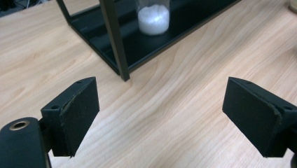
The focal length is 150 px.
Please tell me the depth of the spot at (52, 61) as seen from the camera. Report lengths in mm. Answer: 276 millimetres
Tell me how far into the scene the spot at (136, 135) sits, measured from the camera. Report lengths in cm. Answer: 18.7 centimetres
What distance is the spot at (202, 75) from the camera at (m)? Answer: 0.241 metres
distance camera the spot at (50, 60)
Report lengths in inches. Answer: 10.9 inches
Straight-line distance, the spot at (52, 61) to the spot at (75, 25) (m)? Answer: 0.097 metres
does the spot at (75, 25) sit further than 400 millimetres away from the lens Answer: no
